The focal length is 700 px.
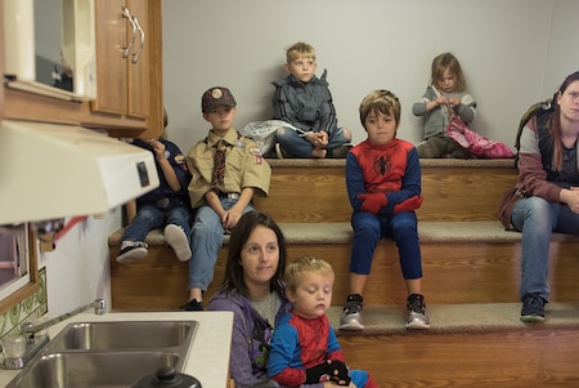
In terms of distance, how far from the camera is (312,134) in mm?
3766

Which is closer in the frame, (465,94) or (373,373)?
(373,373)

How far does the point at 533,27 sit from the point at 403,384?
278cm

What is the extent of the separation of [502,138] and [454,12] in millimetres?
858

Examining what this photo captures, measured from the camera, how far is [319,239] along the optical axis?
116 inches

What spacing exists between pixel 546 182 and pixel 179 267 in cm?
161

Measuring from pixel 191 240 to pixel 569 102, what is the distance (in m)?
1.69

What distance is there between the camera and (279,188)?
3.41 metres

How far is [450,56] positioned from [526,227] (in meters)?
1.72

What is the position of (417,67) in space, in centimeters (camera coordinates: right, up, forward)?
(82, 80, 448)

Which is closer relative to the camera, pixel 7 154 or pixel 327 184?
pixel 7 154

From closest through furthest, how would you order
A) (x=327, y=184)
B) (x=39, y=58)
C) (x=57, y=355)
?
(x=39, y=58)
(x=57, y=355)
(x=327, y=184)

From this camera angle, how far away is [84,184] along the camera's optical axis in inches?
31.3

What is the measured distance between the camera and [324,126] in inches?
160

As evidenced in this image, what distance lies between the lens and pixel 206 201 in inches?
124

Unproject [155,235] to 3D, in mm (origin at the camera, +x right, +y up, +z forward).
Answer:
(-573, -178, 3016)

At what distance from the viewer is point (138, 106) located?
5.92ft

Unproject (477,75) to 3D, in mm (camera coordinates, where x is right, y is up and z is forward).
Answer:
(1210, 756, 4493)

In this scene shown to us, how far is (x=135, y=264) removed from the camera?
2.94 meters

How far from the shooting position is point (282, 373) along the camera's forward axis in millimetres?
1966

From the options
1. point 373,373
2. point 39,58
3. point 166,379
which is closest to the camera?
point 39,58

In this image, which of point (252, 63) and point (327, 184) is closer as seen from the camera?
point (327, 184)

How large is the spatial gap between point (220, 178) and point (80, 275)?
0.90m
